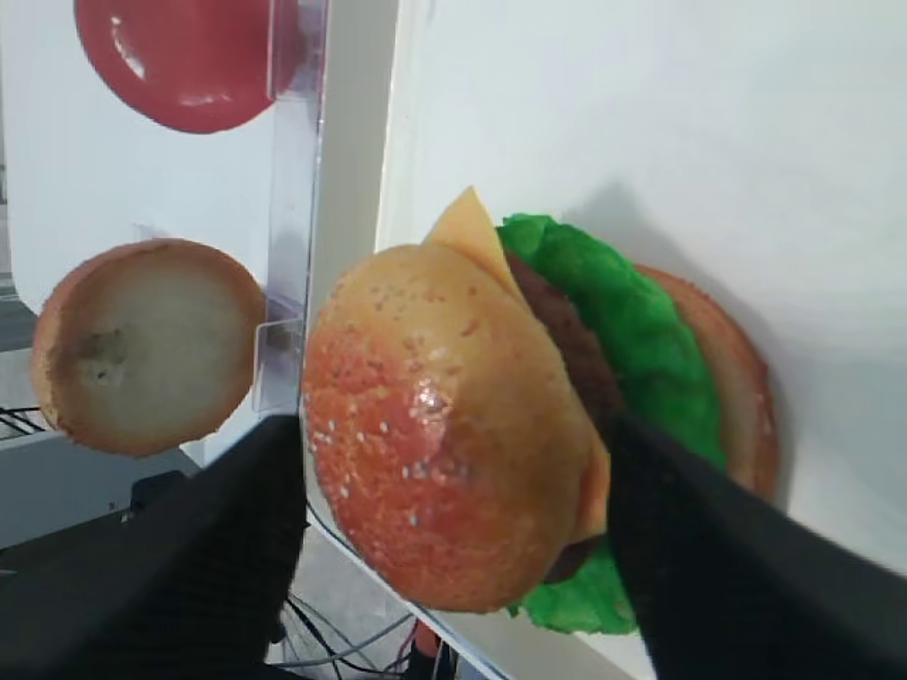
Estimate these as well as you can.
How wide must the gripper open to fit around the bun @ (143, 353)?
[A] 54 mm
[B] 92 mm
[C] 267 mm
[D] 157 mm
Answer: B
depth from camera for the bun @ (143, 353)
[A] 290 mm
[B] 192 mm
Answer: A
